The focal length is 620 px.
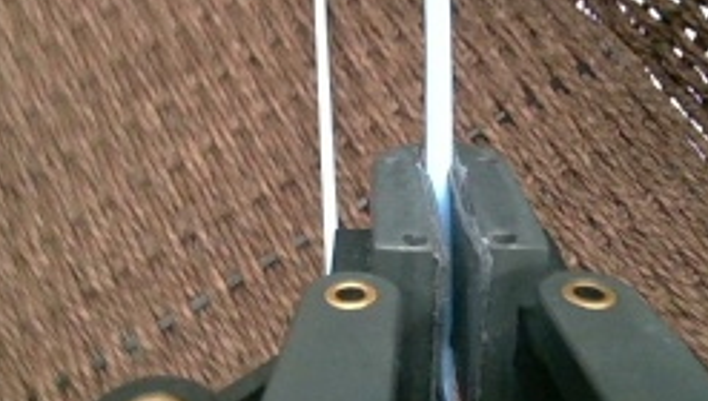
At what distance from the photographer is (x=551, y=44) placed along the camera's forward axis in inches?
8.92

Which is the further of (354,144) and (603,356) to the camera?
(354,144)

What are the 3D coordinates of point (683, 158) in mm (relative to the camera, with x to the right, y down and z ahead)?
(112, -14, 207)

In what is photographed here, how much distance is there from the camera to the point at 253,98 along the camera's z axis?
8.98 inches

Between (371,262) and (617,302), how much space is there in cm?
3.0

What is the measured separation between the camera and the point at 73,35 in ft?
0.802

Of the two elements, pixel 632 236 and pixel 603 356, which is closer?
pixel 603 356

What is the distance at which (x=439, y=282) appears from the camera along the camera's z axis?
0.270 feet

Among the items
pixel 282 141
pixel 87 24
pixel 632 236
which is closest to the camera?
pixel 632 236

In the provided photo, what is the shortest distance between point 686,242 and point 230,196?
15.1 cm

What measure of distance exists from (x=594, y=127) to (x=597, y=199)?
27 mm

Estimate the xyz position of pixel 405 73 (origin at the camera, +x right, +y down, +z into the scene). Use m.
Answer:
(0.019, -0.047, 0.226)

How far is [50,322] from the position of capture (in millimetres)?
205

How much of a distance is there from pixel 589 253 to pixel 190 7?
6.90 inches

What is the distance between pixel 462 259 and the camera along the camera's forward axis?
8.5cm

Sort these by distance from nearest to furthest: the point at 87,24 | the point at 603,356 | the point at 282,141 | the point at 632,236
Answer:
the point at 603,356, the point at 632,236, the point at 282,141, the point at 87,24

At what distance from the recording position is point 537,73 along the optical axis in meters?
0.223

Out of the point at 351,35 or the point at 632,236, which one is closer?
the point at 632,236

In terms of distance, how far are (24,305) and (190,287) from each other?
5.5cm

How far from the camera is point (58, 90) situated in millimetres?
236

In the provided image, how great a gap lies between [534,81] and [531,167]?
0.112 feet

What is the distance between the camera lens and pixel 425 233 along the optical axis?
0.083 metres

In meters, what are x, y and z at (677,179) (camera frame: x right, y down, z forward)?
(0.109, -0.007, 0.205)
